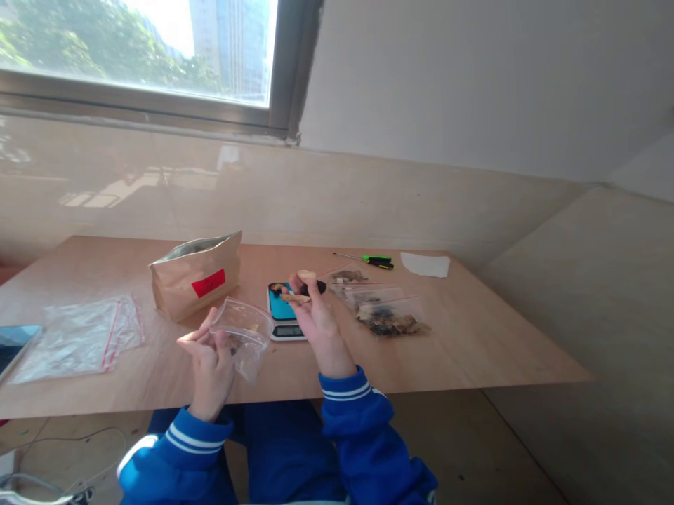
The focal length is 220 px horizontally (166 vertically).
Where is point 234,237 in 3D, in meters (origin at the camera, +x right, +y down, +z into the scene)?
(-0.186, -0.038, 0.382)

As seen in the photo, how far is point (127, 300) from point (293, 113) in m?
0.623

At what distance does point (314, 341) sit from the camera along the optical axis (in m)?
0.320

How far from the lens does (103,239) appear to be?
531mm

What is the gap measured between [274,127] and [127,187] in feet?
6.986

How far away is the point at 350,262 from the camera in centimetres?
72.1

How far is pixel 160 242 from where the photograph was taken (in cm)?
57.4

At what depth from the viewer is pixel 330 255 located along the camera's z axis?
73.0cm

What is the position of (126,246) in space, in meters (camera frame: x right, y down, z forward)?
(-0.589, -0.023, 0.531)

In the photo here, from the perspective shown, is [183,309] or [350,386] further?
[183,309]

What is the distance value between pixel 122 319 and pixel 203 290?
174 millimetres

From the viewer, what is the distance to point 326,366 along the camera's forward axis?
30.8cm

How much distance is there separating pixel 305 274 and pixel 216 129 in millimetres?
446

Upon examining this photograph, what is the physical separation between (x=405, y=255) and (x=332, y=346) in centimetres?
60.2

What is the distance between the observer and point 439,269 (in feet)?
2.601

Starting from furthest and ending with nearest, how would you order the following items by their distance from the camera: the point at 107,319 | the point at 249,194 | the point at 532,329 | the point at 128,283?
the point at 532,329
the point at 249,194
the point at 128,283
the point at 107,319

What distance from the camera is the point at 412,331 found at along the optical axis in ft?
1.736

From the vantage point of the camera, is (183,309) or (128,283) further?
(128,283)

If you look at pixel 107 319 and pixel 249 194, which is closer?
pixel 107 319

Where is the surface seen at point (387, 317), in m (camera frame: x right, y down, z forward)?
(0.106, 0.189, 0.520)

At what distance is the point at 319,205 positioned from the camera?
2.015ft

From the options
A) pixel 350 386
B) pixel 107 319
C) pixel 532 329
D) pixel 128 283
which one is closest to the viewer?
pixel 350 386

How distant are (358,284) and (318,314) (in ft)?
0.921
